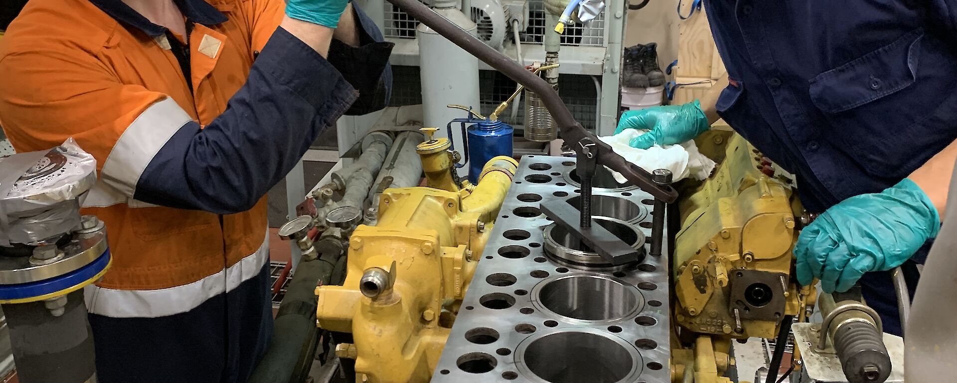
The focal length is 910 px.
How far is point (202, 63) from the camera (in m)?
1.258
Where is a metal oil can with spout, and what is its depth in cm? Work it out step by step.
Location: (481, 140)
Opposite edges: (478, 180), (479, 114)
Apparent size = √((479 − 478)² + (180 − 114)²) = 66 px
Physical size ≈ 13.9 cm
Distance = focal length × physical size / apparent size = 910 × 13.9 / 66 = 191.7 cm
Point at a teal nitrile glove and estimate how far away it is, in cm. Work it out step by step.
Location: (865, 237)
Opposite edges: (798, 269), (932, 204)
Apparent size = √((932 − 798)² + (269 − 204)²) = 149 px
Physical size ≈ 19.0 cm
Distance = focal length × physical size / apparent size = 910 × 19.0 / 149 = 116.0 cm
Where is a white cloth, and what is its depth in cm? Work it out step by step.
Location: (661, 157)
Opposite edges: (598, 138), (714, 167)
Apparent size = √((714 − 598)² + (167 − 138)²) = 120 px
Physical size ≈ 18.6 cm
Distance = focal length × physical size / apparent size = 910 × 18.6 / 120 = 141.1 cm
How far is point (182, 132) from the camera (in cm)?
114.4
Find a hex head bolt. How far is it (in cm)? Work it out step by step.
Location: (658, 212)
Opposite edges: (656, 256), (662, 168)
Apparent size = √((662 − 656)² + (256 − 168)²) = 88 px
Physical size ≈ 11.6 cm
Distance = focal length × physical size / apparent size = 910 × 11.6 / 88 = 120.0 cm
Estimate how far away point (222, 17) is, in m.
1.320
